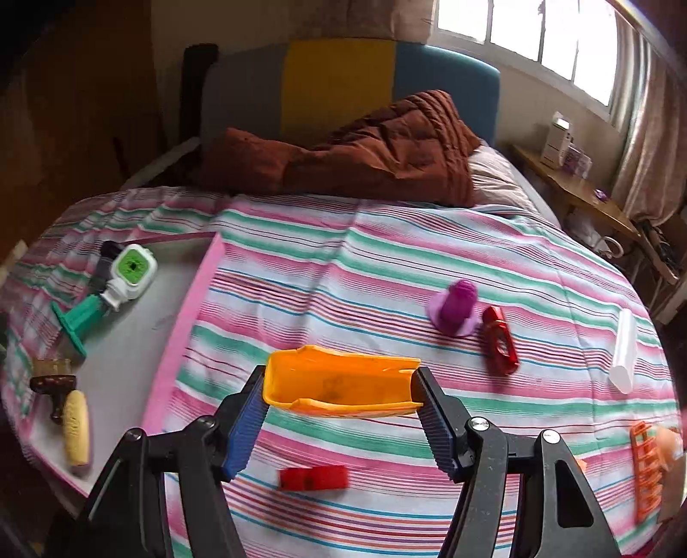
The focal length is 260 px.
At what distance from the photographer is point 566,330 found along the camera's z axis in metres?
0.240

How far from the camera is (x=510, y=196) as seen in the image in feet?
1.389

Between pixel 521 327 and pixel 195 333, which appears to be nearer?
pixel 195 333

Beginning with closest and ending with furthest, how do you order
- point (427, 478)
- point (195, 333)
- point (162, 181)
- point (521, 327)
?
point (427, 478) < point (195, 333) < point (521, 327) < point (162, 181)

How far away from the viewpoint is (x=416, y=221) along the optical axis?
34.4 cm

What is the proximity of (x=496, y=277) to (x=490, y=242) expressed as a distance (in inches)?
2.92

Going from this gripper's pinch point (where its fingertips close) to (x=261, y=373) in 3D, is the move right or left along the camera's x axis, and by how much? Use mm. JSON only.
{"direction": "left", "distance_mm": 35}

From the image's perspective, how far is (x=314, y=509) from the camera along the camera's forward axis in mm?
137

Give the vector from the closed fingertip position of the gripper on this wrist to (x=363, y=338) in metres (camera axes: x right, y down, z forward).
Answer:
(0.019, -0.003, 0.106)

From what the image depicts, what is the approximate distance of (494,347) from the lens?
214mm

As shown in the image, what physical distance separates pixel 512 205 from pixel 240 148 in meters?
0.500

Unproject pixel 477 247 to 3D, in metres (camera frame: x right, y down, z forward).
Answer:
(0.188, -0.074, 0.326)

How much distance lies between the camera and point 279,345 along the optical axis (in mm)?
223

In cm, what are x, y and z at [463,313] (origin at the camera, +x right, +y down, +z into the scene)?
(11.5, 1.2, 23.2)

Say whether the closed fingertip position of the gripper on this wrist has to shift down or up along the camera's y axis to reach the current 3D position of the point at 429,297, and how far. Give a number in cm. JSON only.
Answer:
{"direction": "up", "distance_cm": 4.0}

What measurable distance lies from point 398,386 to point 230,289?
8.40 inches

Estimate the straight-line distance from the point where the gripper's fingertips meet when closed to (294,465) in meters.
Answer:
0.092

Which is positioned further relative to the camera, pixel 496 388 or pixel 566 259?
pixel 566 259

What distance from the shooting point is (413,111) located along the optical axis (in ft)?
1.402

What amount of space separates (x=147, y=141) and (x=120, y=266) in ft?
4.475

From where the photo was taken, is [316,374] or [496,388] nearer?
[316,374]

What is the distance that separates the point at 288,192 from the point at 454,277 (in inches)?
10.69

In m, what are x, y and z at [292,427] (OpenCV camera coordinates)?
(-0.036, 0.095, 0.178)

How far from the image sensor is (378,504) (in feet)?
0.462

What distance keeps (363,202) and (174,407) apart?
0.356 m

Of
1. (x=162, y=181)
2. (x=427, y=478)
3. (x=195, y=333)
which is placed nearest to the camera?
(x=427, y=478)

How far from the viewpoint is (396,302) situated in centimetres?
26.4
